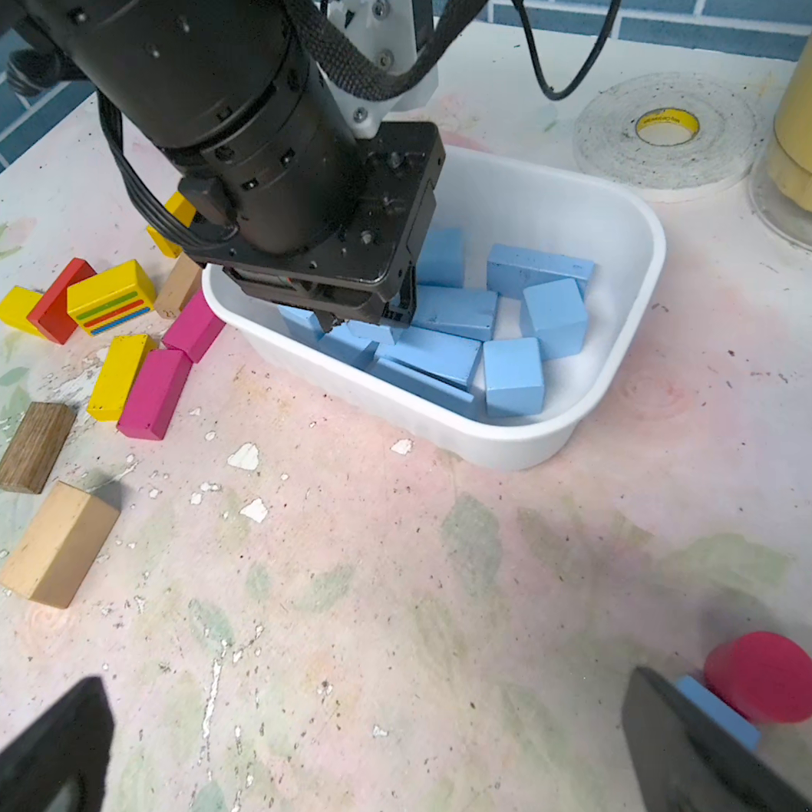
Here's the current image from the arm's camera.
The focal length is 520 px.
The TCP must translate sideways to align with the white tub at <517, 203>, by 10.0 centimetres to the right.
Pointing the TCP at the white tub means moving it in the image up.
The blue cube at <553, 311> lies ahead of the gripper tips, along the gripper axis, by 22.2 centimetres.
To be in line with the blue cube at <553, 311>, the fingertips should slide 11.1 centimetres to the right.
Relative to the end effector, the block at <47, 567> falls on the left.
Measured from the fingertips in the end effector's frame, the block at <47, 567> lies 17.4 centimetres to the left, 12.2 centimetres down and 15.7 centimetres forward.
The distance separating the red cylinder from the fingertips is 19.3 centimetres.
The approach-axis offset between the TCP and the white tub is 28.1 centimetres.
